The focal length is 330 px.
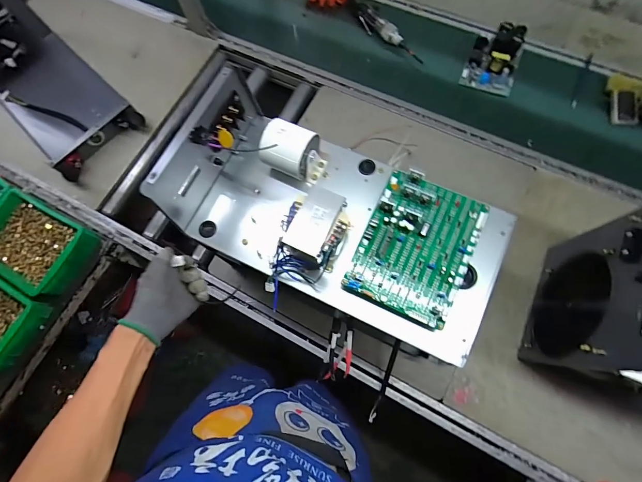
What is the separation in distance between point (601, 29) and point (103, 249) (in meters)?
1.404

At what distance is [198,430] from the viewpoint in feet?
1.529

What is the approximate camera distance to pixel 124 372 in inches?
16.64

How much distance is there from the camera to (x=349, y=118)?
881mm

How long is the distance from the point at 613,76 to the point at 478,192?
1.436 feet

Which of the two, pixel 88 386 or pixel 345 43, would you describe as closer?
pixel 88 386

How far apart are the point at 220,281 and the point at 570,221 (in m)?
0.795

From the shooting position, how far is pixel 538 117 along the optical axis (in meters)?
0.834

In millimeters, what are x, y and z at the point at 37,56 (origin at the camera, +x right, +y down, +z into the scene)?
(-866, -565, 1013)

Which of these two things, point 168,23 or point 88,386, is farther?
point 168,23

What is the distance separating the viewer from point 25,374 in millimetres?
755

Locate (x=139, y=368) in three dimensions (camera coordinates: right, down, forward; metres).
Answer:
(-0.243, 0.172, 0.445)

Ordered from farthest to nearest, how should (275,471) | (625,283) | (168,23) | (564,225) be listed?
(168,23), (564,225), (625,283), (275,471)

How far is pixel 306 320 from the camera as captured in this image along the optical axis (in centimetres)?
73.4

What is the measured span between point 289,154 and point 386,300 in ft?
0.859

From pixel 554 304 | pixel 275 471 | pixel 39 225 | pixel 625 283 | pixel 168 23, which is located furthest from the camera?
pixel 168 23

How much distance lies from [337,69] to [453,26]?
1.091 ft

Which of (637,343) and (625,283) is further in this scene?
(625,283)

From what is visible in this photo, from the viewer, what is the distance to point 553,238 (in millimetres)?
717

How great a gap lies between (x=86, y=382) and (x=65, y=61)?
1.066 m

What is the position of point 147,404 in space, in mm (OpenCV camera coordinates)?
(-724, 683, 1384)

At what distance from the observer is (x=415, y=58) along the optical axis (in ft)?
2.957

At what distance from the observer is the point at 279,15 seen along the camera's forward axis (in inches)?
39.60
